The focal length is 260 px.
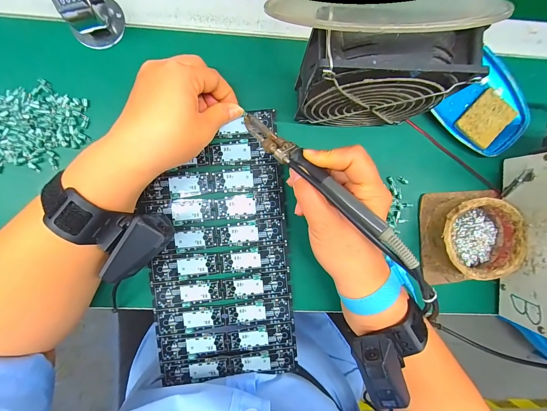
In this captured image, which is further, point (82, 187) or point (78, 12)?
point (78, 12)

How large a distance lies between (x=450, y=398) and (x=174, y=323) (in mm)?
283

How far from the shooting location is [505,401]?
114.7 cm

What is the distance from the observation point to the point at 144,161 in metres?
0.212

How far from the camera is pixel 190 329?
282 mm

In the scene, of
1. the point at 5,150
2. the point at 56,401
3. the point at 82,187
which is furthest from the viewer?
the point at 56,401

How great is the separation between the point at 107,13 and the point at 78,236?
0.241 meters

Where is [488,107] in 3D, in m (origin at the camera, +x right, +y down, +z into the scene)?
(0.242, -0.110, 0.295)

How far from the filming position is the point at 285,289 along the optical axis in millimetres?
287

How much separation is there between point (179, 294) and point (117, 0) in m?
0.315

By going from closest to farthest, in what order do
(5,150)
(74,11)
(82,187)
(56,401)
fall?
(82,187), (74,11), (5,150), (56,401)

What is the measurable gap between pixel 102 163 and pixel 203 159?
96 mm

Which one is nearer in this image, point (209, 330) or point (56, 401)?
point (209, 330)

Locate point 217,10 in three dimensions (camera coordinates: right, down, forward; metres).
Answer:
(-0.060, -0.207, 0.280)

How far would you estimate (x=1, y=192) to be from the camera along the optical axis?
272 millimetres

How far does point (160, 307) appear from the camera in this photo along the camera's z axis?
11.08 inches

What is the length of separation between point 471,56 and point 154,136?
23.9cm

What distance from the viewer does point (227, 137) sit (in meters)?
0.281

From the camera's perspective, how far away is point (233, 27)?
0.931ft

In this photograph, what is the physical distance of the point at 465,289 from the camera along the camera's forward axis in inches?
12.80

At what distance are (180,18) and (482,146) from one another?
358 millimetres

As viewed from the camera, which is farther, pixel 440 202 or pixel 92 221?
pixel 440 202

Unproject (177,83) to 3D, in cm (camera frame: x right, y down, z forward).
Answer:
(-7.7, -9.7, 21.0)
